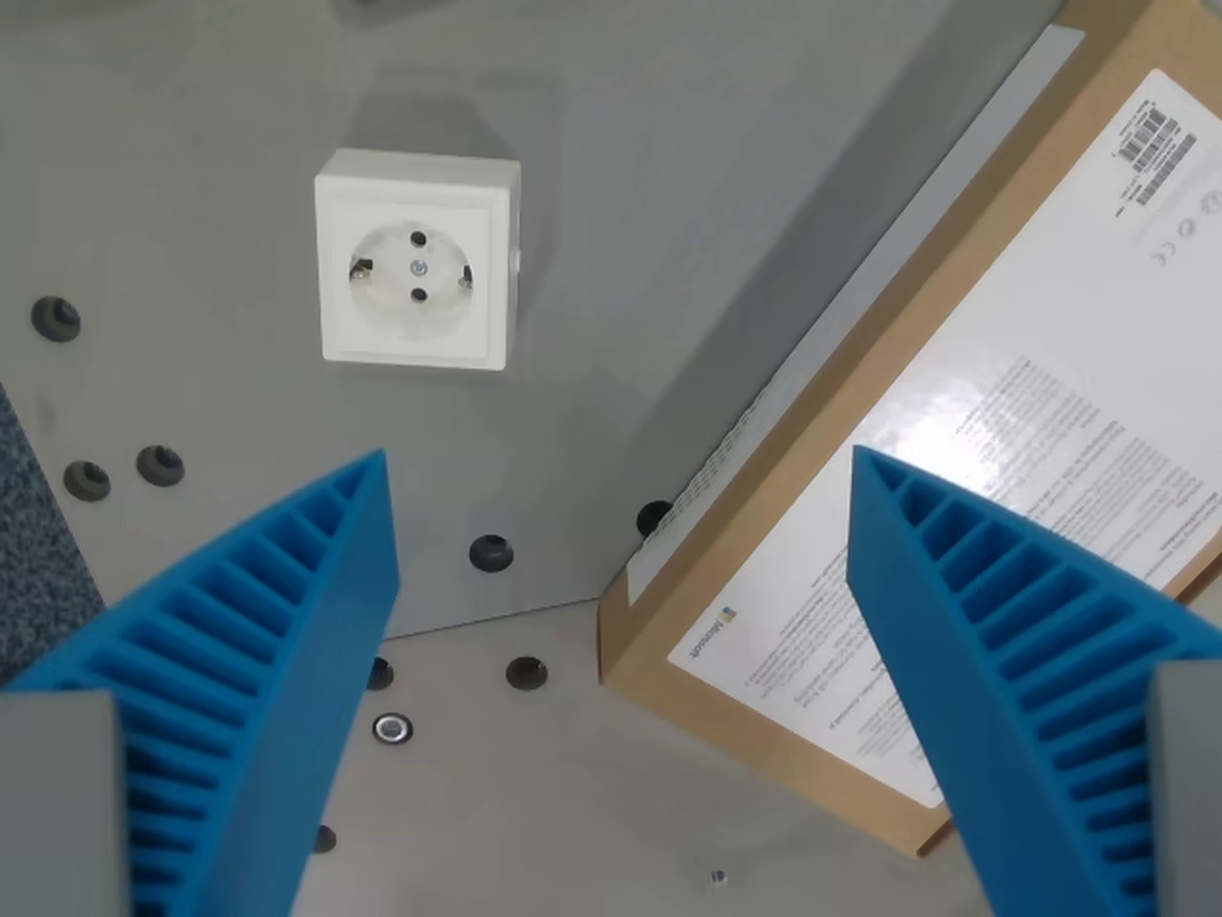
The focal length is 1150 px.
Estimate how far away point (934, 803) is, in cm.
45.5
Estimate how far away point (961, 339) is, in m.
0.37
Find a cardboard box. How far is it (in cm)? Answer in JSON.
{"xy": [1173, 37], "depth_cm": 33.6}
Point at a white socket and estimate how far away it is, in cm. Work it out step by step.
Position in the image: (417, 230)
Edge pixels: (408, 364), (421, 155)
Apparent size = sqrt((421 - 408)**2 + (364 - 155)**2) = 209 px
Physical size ~ 7.1 cm
Depth = focal length * physical size / apparent size = 1150 * 7.1 / 209 = 39.1 cm
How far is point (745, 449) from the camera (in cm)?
42.6
